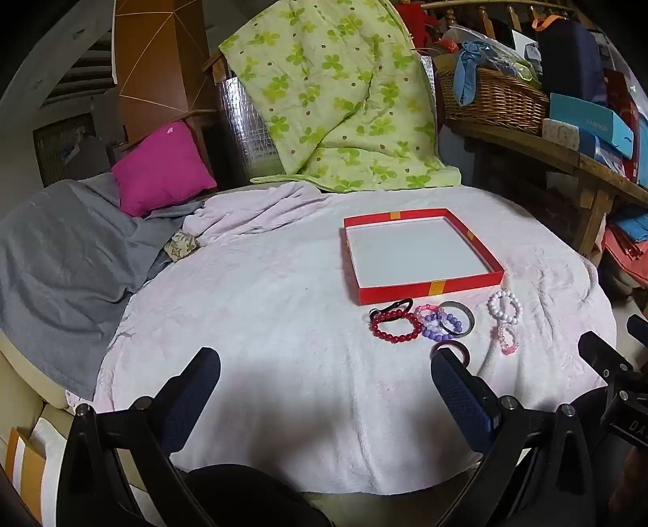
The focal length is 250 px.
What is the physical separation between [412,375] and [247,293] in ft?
1.065

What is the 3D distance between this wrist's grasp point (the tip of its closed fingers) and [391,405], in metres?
0.189

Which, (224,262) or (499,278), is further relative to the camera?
(224,262)

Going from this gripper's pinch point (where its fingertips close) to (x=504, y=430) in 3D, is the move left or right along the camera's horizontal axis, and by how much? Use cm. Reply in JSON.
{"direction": "right", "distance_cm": 5.3}

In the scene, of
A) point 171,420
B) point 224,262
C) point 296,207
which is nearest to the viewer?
point 171,420

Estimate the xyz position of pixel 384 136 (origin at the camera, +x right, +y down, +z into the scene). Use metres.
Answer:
(0.255, -0.594, 0.898)

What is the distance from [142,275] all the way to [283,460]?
0.643 meters

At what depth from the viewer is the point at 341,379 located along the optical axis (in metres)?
0.294

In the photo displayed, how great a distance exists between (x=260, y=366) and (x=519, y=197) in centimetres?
121.8

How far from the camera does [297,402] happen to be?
10.93 inches

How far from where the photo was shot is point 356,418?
0.252 m

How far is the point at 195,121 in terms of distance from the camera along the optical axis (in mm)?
788

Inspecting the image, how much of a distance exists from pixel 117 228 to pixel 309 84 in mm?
925

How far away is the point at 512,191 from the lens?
0.881m

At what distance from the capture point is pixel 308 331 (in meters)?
0.364

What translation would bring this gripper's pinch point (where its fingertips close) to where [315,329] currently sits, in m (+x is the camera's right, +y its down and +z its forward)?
(-0.012, 0.041, 0.235)

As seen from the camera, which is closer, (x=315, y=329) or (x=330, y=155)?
(x=315, y=329)

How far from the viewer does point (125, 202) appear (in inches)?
25.73

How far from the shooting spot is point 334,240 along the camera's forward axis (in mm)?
555

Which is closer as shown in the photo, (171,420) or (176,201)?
(171,420)

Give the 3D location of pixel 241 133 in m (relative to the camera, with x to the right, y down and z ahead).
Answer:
(-0.397, -0.702, 1.008)

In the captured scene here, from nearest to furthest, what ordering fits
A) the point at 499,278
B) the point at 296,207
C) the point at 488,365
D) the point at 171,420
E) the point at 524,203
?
the point at 171,420 → the point at 488,365 → the point at 499,278 → the point at 296,207 → the point at 524,203

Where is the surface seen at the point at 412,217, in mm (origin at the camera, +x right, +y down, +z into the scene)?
(216, -147, 566)

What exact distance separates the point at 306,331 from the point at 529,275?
17.23 inches

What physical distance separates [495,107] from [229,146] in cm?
116.3

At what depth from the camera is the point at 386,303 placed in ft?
1.238

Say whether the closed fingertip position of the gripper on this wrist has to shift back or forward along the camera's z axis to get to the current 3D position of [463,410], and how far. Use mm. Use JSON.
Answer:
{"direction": "back", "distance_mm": 58}
